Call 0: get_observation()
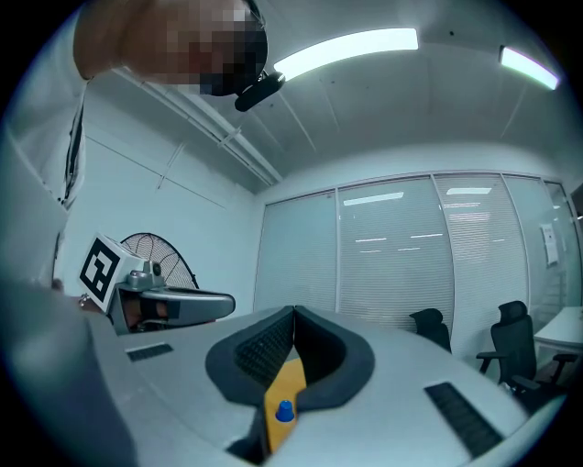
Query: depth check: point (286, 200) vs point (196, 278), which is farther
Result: point (286, 200)
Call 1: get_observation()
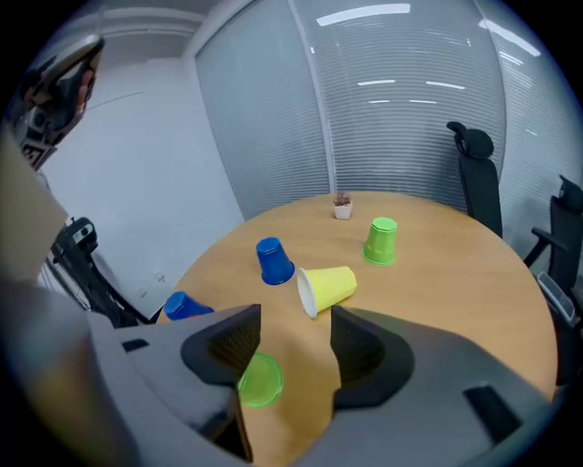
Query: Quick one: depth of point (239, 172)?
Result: 4.1 ft
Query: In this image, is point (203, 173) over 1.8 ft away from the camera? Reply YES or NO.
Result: YES
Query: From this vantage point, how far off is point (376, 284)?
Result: 0.7 ft
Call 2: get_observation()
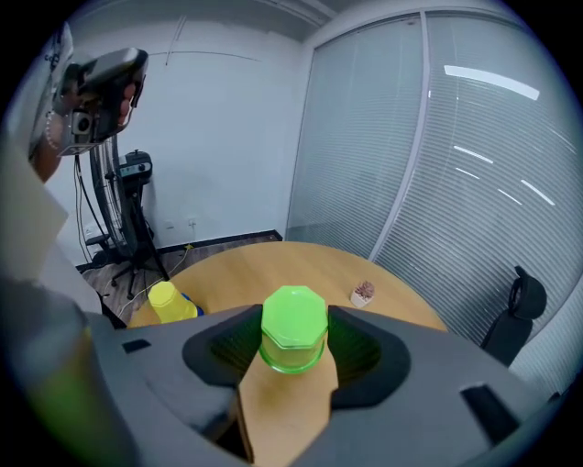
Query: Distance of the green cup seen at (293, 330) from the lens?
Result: 0.3 ft
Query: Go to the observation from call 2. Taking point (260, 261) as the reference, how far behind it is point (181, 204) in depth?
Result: 2.5 ft
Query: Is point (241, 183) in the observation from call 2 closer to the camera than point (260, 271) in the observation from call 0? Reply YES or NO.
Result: YES
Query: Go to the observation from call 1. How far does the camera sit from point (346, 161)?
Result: 2.5 ft
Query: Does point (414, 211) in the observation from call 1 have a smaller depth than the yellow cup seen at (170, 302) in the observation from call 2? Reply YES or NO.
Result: NO
